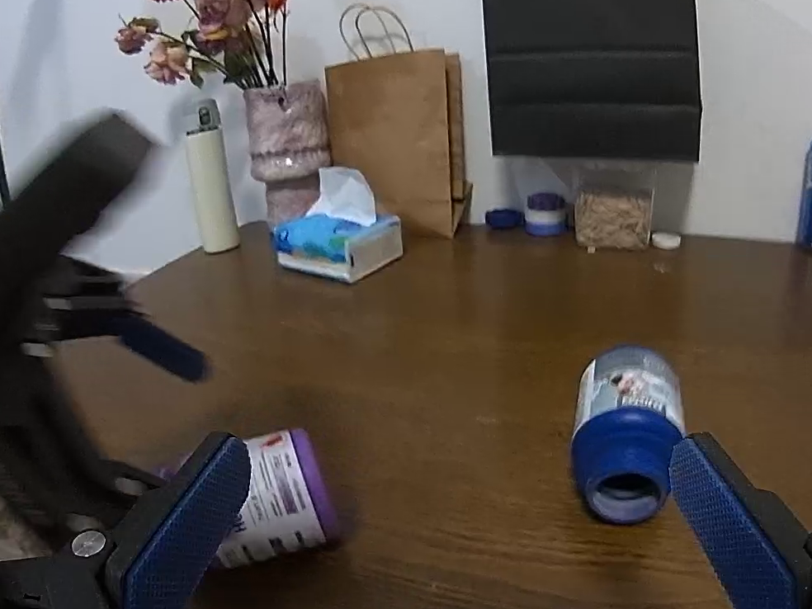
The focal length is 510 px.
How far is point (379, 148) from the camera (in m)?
0.720
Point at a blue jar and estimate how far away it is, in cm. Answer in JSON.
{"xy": [631, 412], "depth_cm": 24.1}
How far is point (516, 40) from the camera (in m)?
0.549
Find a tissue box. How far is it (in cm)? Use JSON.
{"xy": [314, 244], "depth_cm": 58.3}
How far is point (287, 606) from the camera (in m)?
0.204
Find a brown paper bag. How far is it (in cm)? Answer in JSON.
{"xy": [393, 106], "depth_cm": 69.2}
